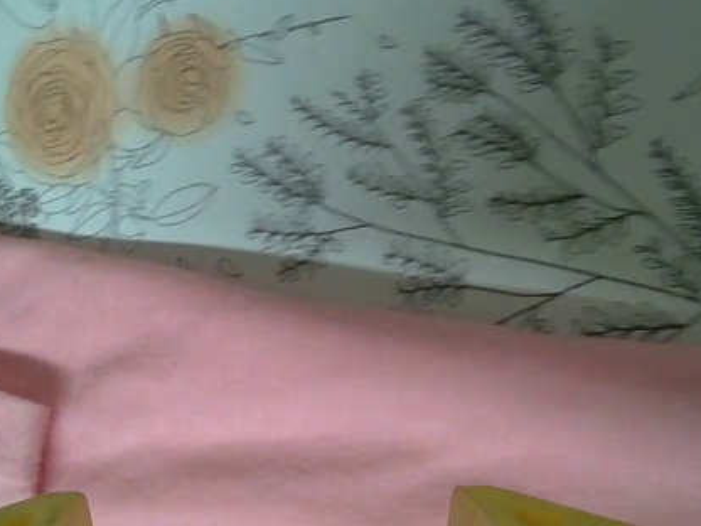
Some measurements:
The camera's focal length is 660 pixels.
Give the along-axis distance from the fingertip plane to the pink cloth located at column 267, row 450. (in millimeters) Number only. 51
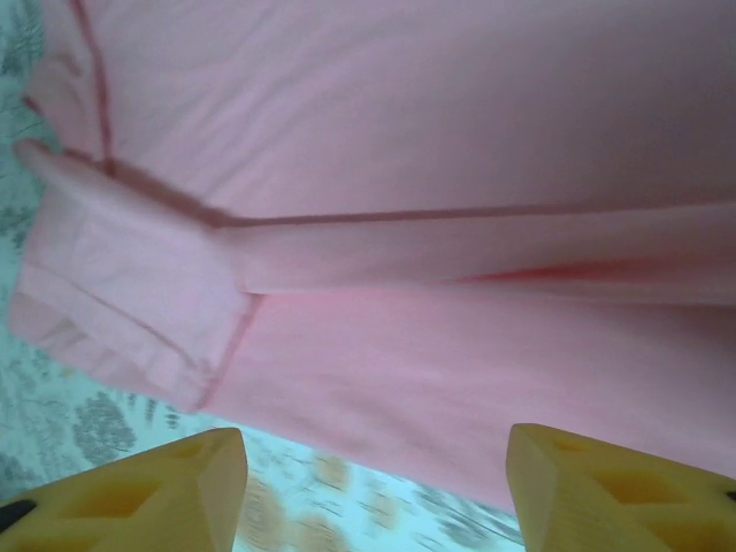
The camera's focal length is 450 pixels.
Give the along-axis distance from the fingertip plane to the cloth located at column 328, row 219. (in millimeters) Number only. 106
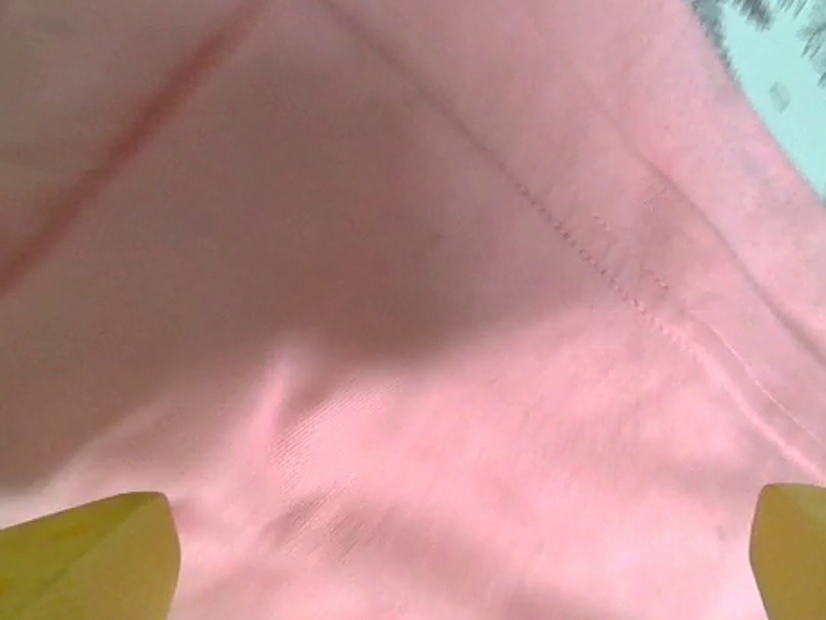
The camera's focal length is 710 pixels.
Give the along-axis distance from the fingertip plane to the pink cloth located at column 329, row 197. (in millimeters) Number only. 61
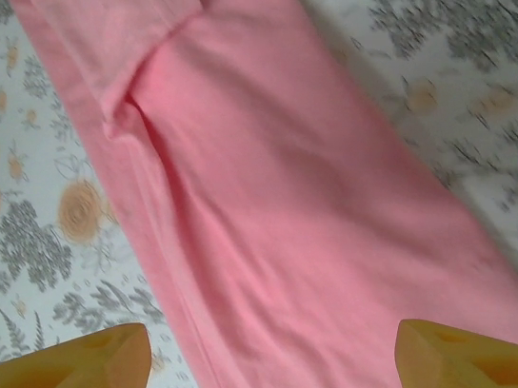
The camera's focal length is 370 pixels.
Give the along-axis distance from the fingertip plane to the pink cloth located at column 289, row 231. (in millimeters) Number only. 89
